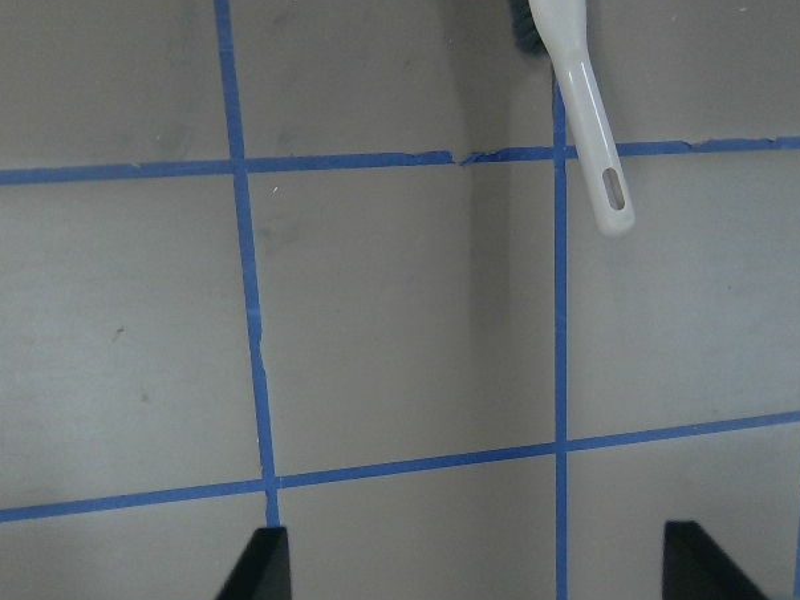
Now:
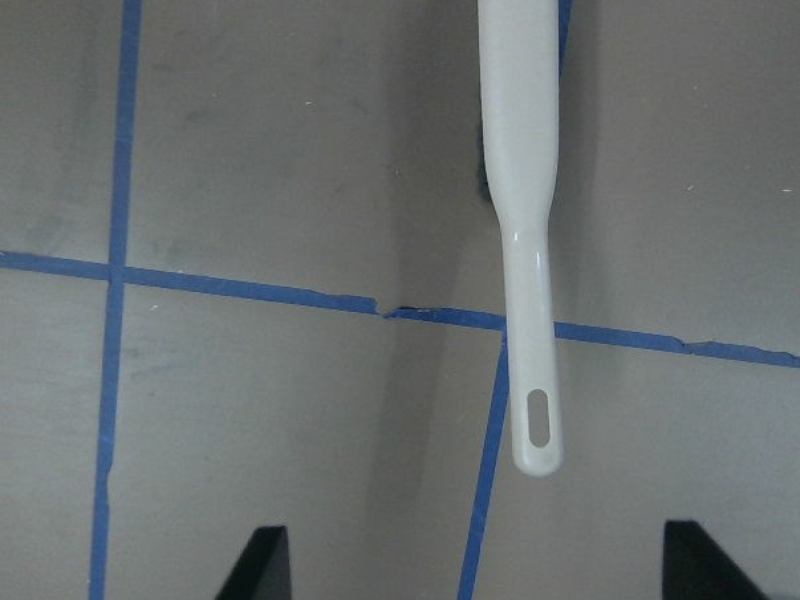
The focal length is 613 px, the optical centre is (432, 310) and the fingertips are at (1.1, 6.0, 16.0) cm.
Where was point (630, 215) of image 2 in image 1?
[634, 47]
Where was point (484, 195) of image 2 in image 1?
[523, 48]
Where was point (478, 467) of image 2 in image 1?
[553, 276]
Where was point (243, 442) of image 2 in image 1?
[365, 292]
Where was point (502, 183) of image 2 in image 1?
[545, 19]
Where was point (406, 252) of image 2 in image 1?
[469, 107]
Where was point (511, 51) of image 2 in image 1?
out of view
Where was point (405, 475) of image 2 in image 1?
[497, 294]
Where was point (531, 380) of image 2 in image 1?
[602, 162]
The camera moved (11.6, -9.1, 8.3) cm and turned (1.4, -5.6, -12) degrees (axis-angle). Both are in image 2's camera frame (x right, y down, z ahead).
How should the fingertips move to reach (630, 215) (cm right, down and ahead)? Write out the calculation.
Match in image 1: (634, 47)
Lens distortion: small
Corrected for the turn = (634, 47) rotated by (-1.4, 5.6, 12) degrees = (752, 109)
Parallax in x = 752 - 630 = 122 px
Pixels from centre = 752 - 432 = 320 px
Depth = (focal length · move right - pixels from centre · move ahead) / parallax = (613 · 11.6 - 320 · 8.3) / 122 = (7110.8 - 2656) / 122 = 4454.8 / 122 = 36.5 cm
Right of the camera = (x - centre x) · depth / focal length = (630 - 432) · 36.5 / 613 = 11.8 cm
Down from the camera = (y - centre y) · depth / focal length = (215 - 310) · 36.5 / 613 = -5.7 cm
Offset = (right, down, depth) - fingertips = (11.8, -5.7, 36.5) - (1.1, 6.0, 16.0) = (10.7, -11.7, 20.5) cm
Would closing now pinch that exact spot? no
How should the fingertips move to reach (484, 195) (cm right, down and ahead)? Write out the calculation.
Match in image 1: (523, 48)
Lens distortion: small
Corrected for the turn = (523, 48) rotated by (-1.4, 5.6, 12) degrees = (636, 91)
Parallax in x = 636 - 484 = 152 px
Pixels from centre = 636 - 432 = 204 px
Depth = (focal length · move right - pixels from centre · move ahead) / parallax = (613 · 11.6 - 204 · 8.3) / 152 = (7110.8 - 1693.2) / 152 = 5417.6 / 152 = 35.6 cm
Right of the camera = (x - centre x) · depth / focal length = (484 - 432) · 35.6 / 613 = 3.0 cm
Down from the camera = (y - centre y) · depth / focal length = (195 - 310) · 35.6 / 613 = -6.7 cm
Offset = (right, down, depth) - fingertips = (3.0, -6.7, 35.6) - (1.1, 6.0, 16.0) = (1.9, -12.7, 19.6) cm
Would closing now pinch that exact spot? no
